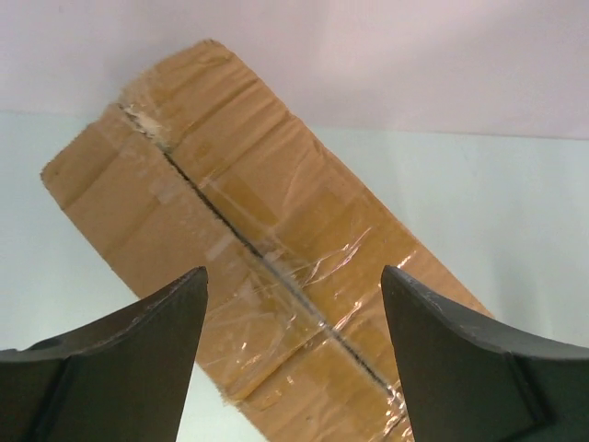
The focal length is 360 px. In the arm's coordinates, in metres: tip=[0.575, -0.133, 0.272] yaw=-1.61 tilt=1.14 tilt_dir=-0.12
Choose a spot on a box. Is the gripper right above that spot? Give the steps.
Box: pixel (197, 170)
Where the gripper would land: (279, 278)
Gap right in the picture: about -0.047 m
Gap up in the picture: about 0.058 m
Picture right, in the arm's axes = (cos(yaw), sin(yaw)) = (cos(-1.61), sin(-1.61)) = (-0.039, -0.999)
Picture up, in the arm's axes = (-sin(yaw), cos(yaw)) = (0.999, -0.039)
Move = gap right * picture right + gap up * picture up = -0.047 * (-0.039, -0.999) + 0.058 * (0.999, -0.039) = (0.060, 0.045) m
Goal = tip + move = (0.575, -0.133) + (0.060, 0.045) = (0.635, -0.088) m
Length of the move = sqrt(0.060^2 + 0.045^2) = 0.075 m
Lined up (within 0.02 m)? 0.075 >= 0.02, so no
